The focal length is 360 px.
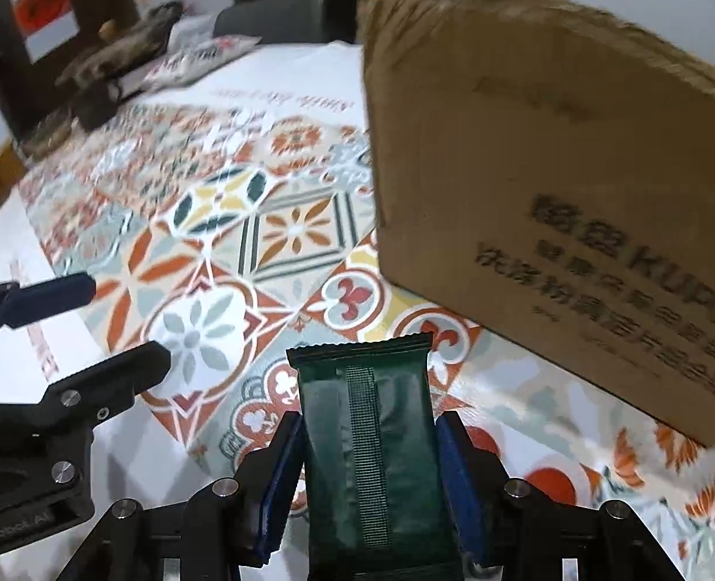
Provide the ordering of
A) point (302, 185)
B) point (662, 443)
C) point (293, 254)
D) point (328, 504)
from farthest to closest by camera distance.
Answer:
point (302, 185) → point (293, 254) → point (662, 443) → point (328, 504)

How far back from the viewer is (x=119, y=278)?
9.32 inches

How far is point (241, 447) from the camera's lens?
154 mm

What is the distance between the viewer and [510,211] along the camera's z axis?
4.49 inches

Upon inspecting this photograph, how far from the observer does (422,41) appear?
0.278ft

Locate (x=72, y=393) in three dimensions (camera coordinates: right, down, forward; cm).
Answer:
(-8.9, 2.9, 8.1)

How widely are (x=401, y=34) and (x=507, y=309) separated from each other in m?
0.123

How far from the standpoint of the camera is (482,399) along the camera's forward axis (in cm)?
15.7

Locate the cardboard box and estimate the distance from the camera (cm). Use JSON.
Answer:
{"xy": [586, 196], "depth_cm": 9.0}

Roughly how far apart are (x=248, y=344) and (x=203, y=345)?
0.029m

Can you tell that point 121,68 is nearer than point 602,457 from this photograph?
No

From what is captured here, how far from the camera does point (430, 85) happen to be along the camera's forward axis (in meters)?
0.096

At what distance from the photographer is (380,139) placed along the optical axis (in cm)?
12.5

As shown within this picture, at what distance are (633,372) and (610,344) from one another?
0.022 m

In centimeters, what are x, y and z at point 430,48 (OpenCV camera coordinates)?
(2.0, -7.1, 8.6)

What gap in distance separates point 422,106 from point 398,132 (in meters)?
0.016

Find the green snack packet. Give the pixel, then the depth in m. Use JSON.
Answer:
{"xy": [374, 457], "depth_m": 0.099}

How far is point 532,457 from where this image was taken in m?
0.137

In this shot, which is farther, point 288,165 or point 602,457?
point 288,165
